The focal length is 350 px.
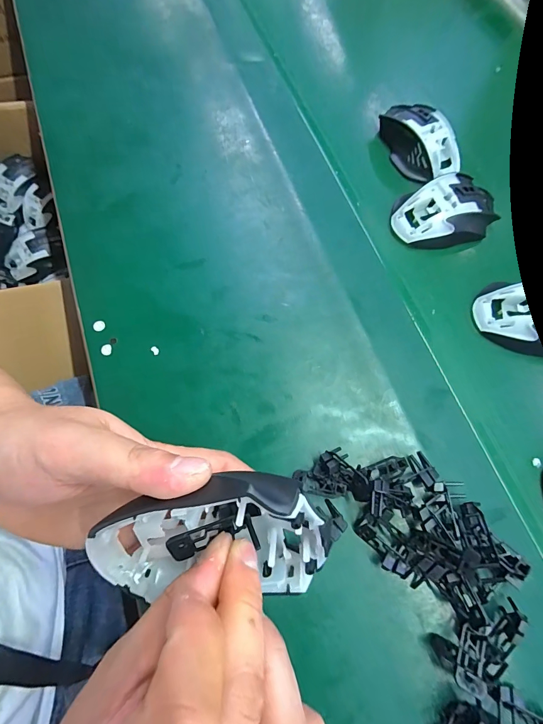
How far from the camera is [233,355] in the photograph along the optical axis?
32.3 centimetres

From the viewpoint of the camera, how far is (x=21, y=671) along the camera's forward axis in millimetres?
256

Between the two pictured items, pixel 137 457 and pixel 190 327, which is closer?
pixel 137 457

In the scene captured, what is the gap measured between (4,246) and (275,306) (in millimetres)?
511

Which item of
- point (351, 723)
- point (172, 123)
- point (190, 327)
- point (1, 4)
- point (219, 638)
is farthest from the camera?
point (1, 4)

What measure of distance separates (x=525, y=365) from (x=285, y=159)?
0.331 metres

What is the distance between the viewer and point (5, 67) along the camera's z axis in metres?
0.855

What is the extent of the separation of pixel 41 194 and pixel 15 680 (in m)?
0.682

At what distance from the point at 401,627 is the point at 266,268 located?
0.319 metres

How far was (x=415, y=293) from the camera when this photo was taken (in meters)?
0.352

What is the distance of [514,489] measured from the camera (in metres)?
0.294

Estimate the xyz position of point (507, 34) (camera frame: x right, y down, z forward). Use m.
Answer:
(0.352, -0.488, 0.523)

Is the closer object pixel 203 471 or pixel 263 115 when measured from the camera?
pixel 203 471

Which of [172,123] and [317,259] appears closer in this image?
[317,259]

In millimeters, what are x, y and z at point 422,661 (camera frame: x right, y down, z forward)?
(106, 211, 248)

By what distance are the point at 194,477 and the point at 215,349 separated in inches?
7.32

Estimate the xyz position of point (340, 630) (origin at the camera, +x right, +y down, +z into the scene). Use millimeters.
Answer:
(50, 194, 253)

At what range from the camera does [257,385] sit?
315 mm

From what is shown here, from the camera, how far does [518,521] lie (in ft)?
0.914

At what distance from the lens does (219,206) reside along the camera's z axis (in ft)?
1.228

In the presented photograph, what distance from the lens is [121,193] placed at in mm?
377

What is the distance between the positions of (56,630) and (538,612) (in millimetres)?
369

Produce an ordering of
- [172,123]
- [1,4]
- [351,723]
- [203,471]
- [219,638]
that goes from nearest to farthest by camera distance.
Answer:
[219,638]
[203,471]
[351,723]
[172,123]
[1,4]
